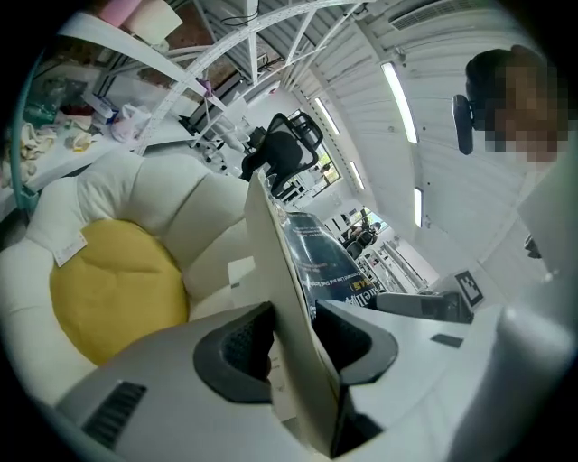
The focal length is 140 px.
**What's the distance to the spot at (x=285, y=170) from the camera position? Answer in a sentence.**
Relative to the camera, the spot at (x=285, y=170) sits at a depth of 111.8cm.

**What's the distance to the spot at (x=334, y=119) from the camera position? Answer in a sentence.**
Relative to the camera, the spot at (x=334, y=119) sits at a depth of 303.0cm.

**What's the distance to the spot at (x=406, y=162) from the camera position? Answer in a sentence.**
Relative to the camera, the spot at (x=406, y=162) sits at a depth of 216.3cm.

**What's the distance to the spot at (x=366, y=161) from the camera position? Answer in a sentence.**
Relative to the camera, the spot at (x=366, y=161) sits at a depth of 352.2cm.

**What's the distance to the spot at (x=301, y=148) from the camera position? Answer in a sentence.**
Relative to the camera, the spot at (x=301, y=148) sits at a depth of 93.5cm.

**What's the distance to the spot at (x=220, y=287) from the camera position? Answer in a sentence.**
Relative to the camera, the spot at (x=220, y=287) sits at a depth of 30.6cm.

